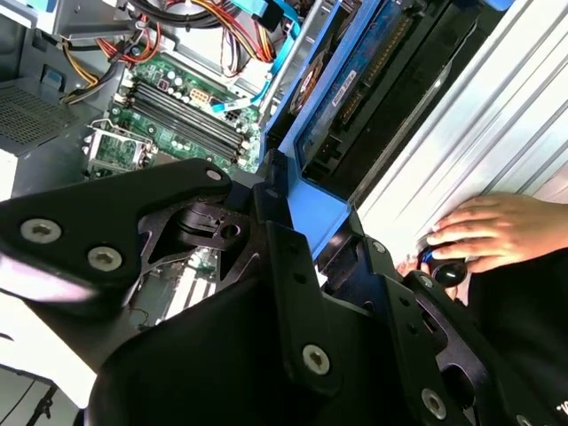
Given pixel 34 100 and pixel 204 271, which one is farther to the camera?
pixel 204 271

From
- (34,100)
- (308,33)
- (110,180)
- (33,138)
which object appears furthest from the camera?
(34,100)

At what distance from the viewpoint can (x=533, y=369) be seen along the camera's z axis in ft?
1.915

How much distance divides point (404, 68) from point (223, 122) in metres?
0.301

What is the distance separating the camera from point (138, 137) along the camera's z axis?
0.411 m

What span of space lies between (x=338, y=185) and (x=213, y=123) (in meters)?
0.290

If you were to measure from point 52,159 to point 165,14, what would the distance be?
17.7 cm

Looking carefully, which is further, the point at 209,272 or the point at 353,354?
the point at 209,272

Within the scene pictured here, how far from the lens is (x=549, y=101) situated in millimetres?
405

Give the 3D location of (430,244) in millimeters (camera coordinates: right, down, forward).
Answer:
(203, 45, 480)

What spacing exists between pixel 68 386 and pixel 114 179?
4.6 centimetres

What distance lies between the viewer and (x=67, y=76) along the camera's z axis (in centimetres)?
39.3

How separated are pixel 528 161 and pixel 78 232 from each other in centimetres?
51.5

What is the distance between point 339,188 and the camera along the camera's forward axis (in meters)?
0.146

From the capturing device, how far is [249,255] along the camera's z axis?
10.1 cm

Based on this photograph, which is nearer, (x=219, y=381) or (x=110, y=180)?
(x=219, y=381)

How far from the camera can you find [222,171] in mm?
114

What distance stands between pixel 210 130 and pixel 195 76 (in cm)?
5.9

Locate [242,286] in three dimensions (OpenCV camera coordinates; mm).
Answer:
(-10, 18, 84)

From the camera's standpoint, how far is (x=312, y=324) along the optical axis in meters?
0.073

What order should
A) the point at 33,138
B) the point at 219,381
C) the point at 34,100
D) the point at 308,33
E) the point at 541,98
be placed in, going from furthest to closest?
the point at 541,98 > the point at 34,100 > the point at 33,138 > the point at 308,33 > the point at 219,381

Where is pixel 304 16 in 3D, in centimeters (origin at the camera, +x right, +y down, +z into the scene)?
(2.1, -18.7, 33.5)

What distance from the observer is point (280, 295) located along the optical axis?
76mm
